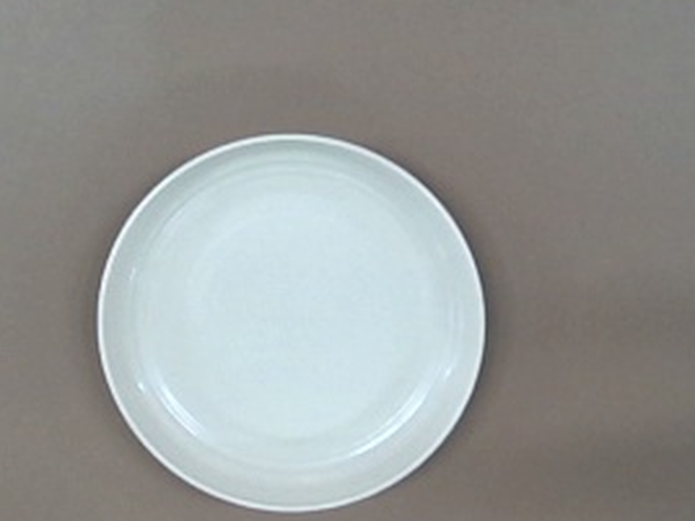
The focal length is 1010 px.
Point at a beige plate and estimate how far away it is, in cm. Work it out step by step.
Pixel: (294, 322)
Opposite edges: (97, 324), (486, 324)
Size in pixels = 486 - 97 = 389 px
True size ≈ 20.0 cm
Depth = focal length * true size / size in pixels = 1010 * 20.0 / 389 = 51.9 cm
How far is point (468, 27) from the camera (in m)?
0.505
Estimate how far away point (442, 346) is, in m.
0.529
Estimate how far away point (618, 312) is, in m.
0.537
